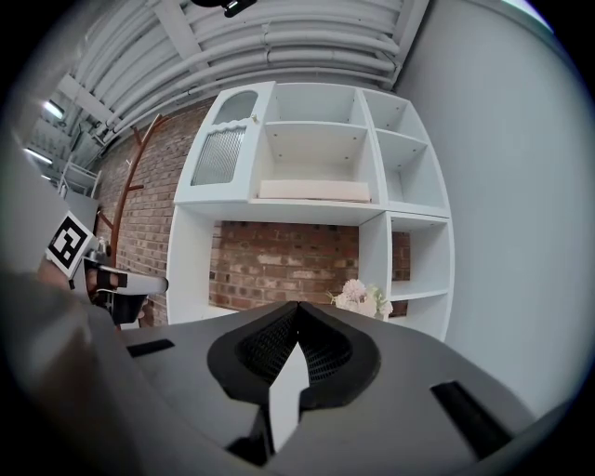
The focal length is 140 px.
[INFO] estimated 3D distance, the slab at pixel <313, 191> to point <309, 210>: 7 cm.
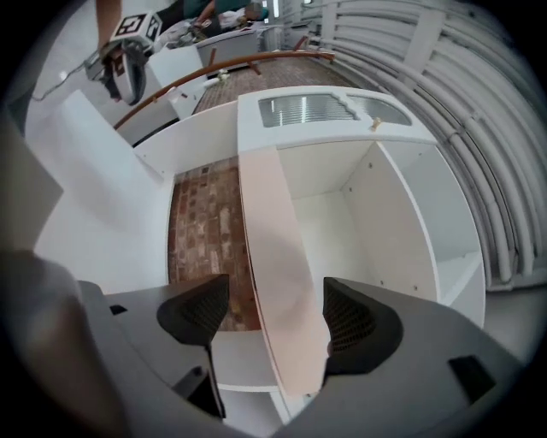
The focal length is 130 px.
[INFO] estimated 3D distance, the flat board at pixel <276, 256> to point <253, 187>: 11 cm.
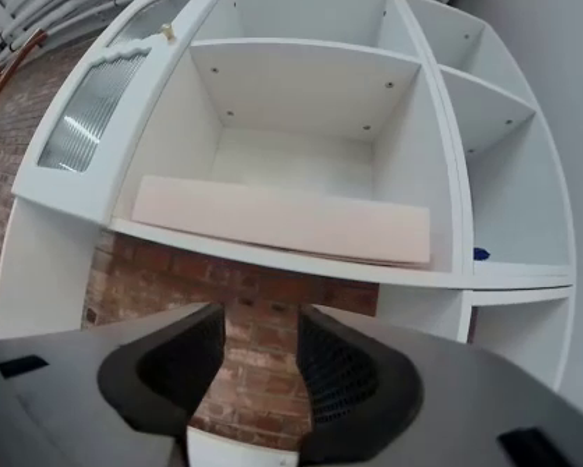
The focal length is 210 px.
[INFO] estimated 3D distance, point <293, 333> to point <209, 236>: 38 cm.
